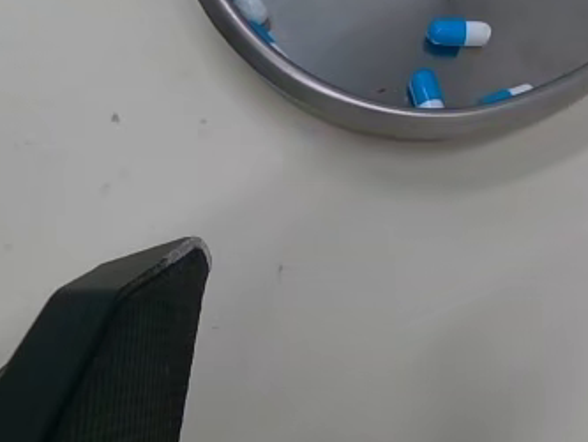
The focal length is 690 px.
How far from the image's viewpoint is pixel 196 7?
199mm

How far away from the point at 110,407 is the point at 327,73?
0.140 m

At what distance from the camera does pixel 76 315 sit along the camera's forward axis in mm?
72

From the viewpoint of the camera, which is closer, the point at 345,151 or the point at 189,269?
the point at 189,269

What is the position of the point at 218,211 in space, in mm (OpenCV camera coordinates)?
(-19, -2, 180)

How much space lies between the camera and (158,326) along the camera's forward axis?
0.270ft

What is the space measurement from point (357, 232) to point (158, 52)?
7.3cm

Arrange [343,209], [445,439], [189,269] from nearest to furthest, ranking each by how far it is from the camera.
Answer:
[189,269]
[445,439]
[343,209]

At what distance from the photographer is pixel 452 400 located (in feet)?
0.533

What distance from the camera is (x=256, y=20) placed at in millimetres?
190

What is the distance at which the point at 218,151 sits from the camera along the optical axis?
0.186 meters

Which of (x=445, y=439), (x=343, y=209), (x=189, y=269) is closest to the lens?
(x=189, y=269)

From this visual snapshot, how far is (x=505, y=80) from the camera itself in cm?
19.8

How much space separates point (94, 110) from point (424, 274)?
0.096 m

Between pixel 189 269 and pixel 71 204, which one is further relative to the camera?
pixel 71 204

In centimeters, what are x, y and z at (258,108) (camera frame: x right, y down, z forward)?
(-0.9, -3.0, 19.1)

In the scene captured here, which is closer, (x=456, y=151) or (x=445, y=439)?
(x=445, y=439)

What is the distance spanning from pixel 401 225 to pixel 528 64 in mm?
67

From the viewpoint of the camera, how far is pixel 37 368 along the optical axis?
66mm

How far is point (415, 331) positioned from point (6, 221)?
103mm

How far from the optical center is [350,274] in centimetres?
17.6

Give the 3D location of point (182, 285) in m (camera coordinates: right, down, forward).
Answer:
(-0.014, 0.008, 0.092)

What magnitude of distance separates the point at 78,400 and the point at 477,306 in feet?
0.417
